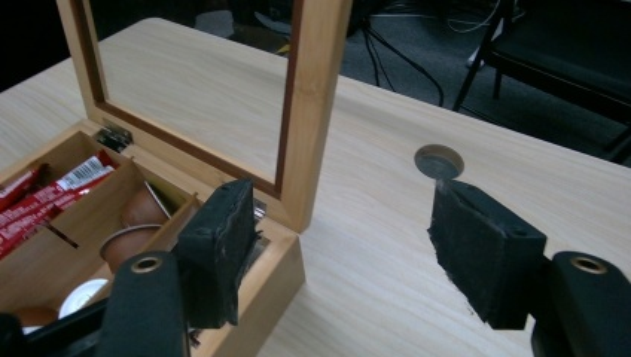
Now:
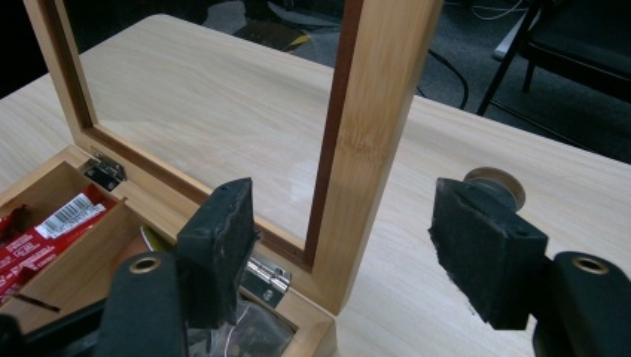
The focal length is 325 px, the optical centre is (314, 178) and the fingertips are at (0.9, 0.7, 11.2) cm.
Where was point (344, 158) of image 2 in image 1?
[298, 101]
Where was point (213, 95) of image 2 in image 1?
[203, 87]
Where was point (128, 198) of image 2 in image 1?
[135, 157]
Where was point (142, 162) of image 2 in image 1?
[147, 128]
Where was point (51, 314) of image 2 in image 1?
[70, 251]
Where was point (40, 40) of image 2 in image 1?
[66, 27]
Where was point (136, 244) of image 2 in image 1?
[141, 195]
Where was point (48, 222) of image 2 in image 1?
[67, 177]
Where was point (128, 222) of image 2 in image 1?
[134, 179]
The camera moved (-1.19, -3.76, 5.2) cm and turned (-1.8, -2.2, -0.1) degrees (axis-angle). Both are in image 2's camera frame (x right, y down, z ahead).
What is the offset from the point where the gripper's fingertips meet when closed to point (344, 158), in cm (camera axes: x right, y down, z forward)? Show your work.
Same point in image 1: (298, 101)
Lens distortion: small
Corrected for the turn = (298, 101) rotated by (1.8, 2.2, 0.1) degrees = (311, 90)
Parallax in y = 90 - 158 = -68 px
Pixels from centre = 90 - 178 = -88 px
Depth = (focal length · move down - pixels from centre · move ahead) / parallax = (325 · (-3.76) - (-88) · 5.2) / (-68) = (-1222 - (-457.6)) / (-68) = -764.4 / (-68) = 11.2 cm
Right of the camera = (x - centre x) · depth / focal length = (344 - 314) · 11.2 / 325 = 1.0 cm
Down from the camera = (y - centre y) · depth / focal length = (158 - 178) · 11.2 / 325 = -0.7 cm
Offset = (right, down, depth) - fingertips = (1.0, -0.7, 11.2) - (0.9, 0.7, 11.2) = (0.1, -1.4, 0.0) cm
Between the fingers? maybe
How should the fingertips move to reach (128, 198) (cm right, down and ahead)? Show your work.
Same point in image 1: (135, 157)
Lens distortion: small
Corrected for the turn = (135, 157) rotated by (1.8, 2.2, 0.1) degrees = (151, 147)
Parallax in y = 147 - 198 = -51 px
Pixels from centre = 147 - 178 = -31 px
Depth = (focal length · move down - pixels from centre · move ahead) / parallax = (325 · (-3.76) - (-31) · 5.2) / (-51) = (-1222 - (-161.2)) / (-51) = -1060.8 / (-51) = 20.8 cm
Right of the camera = (x - centre x) · depth / focal length = (128 - 314) · 20.8 / 325 = -11.9 cm
Down from the camera = (y - centre y) · depth / focal length = (198 - 178) · 20.8 / 325 = 1.3 cm
Offset = (right, down, depth) - fingertips = (-11.9, 1.3, 20.8) - (0.9, 0.7, 11.2) = (-12.8, 0.6, 9.6) cm
Between the fingers? no
